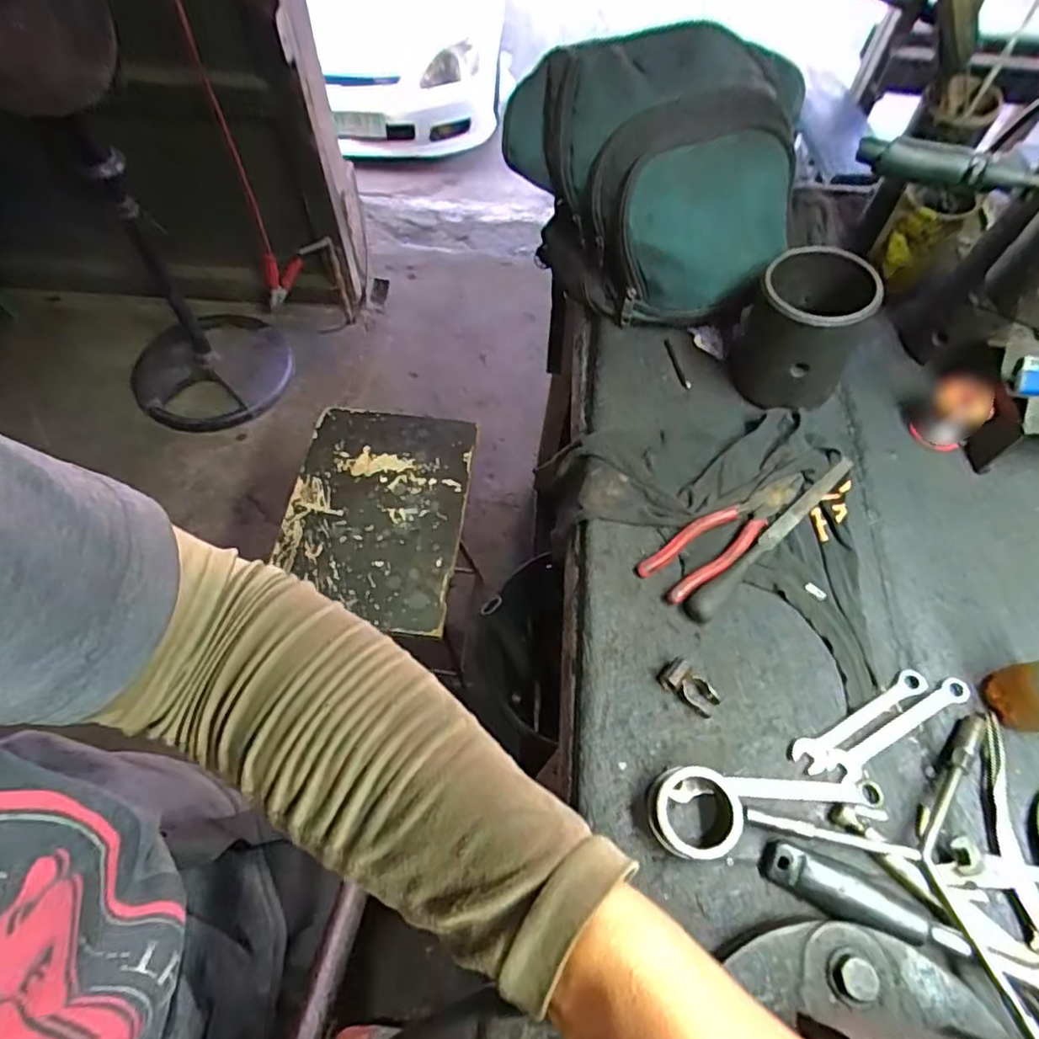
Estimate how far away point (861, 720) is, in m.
0.52
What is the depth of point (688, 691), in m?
0.51
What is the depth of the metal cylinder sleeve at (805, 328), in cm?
64.3
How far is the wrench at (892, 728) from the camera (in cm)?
51.3
